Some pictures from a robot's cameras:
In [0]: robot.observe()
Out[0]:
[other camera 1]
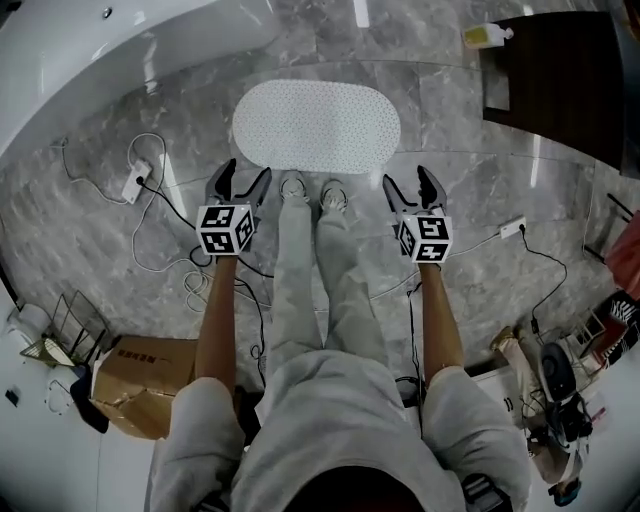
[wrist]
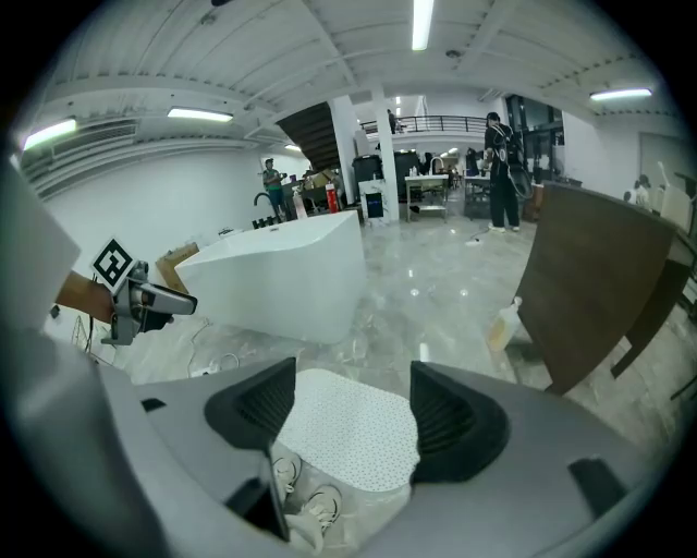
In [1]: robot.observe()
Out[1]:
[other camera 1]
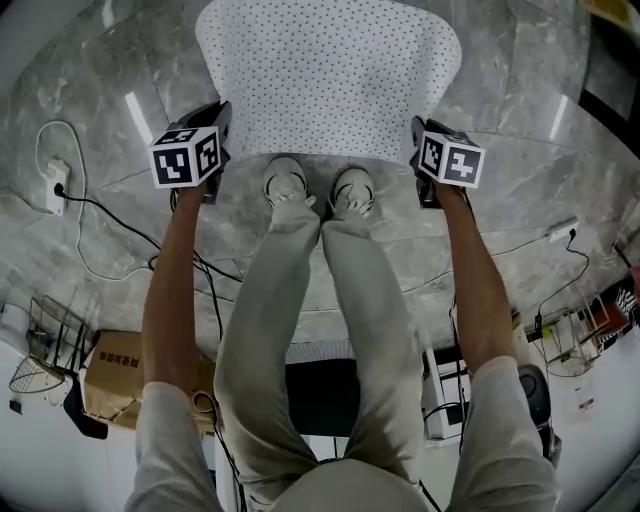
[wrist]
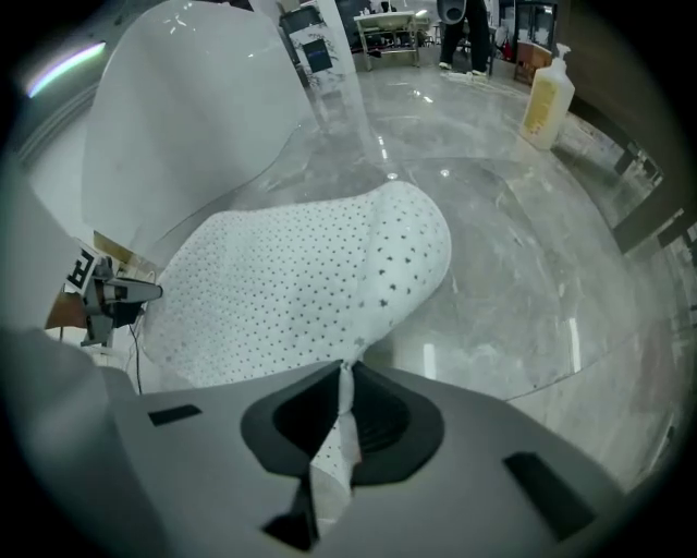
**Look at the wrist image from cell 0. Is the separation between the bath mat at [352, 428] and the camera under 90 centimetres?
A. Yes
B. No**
A

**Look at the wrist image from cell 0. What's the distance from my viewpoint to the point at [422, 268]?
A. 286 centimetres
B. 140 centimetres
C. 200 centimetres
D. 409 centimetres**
B

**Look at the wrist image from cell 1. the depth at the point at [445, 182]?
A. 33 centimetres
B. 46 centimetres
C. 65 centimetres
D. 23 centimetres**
D

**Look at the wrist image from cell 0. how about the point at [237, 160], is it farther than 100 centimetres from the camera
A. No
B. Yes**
B

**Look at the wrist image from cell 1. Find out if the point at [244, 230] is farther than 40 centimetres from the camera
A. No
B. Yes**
A

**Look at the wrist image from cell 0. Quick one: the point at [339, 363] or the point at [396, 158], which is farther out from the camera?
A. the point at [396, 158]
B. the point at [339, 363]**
A

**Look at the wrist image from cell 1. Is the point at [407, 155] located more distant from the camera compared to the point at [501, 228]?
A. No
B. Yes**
B

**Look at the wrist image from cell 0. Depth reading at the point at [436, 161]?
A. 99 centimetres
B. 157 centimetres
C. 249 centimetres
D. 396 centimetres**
C

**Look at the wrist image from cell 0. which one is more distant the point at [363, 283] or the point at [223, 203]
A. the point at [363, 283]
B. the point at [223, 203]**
B

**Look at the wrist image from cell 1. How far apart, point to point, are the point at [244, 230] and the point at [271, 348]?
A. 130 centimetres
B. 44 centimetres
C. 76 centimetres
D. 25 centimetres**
D

